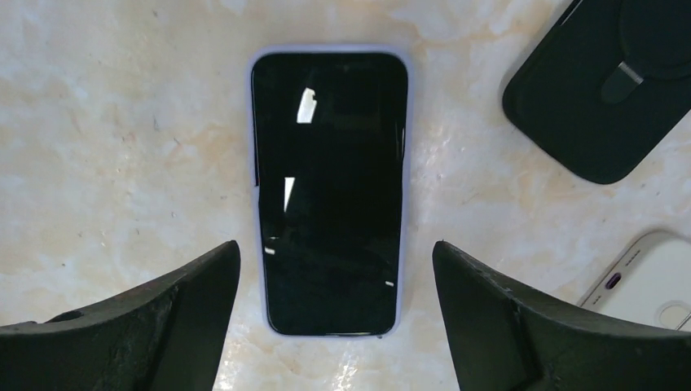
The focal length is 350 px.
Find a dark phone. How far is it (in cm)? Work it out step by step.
Pixel: (329, 142)
Endpoints: (329, 52), (329, 335)
Apparent span = 335 - 52 = 283 px
True span ≈ 14.5 cm
Distance from the camera = focal length × true span / apparent span = 350 × 14.5 / 283 = 17.9 cm
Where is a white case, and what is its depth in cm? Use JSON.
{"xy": [320, 48], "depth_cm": 15.4}
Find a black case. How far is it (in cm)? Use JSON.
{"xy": [596, 99], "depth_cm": 16.0}
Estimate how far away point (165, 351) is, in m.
0.085
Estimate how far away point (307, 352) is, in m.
0.212
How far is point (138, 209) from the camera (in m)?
0.183
